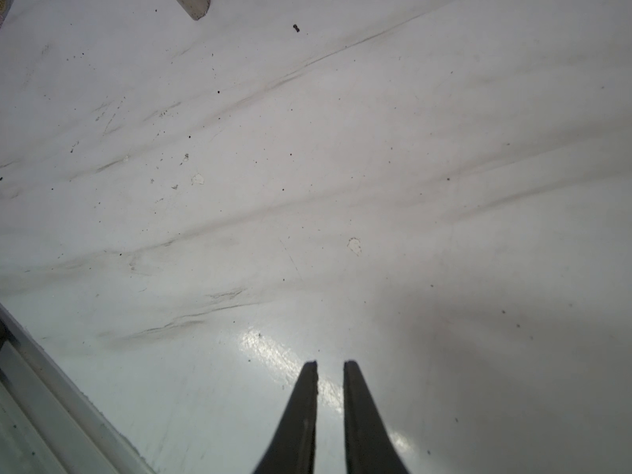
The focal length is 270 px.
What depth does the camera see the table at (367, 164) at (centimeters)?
16.2 cm.

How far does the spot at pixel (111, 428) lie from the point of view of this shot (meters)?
0.205 m.

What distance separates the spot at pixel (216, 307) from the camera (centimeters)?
18.7 cm.

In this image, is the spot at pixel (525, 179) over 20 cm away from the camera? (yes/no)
No.

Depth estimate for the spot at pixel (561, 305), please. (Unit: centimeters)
11.7 cm.

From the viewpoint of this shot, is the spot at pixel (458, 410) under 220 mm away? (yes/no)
Yes.

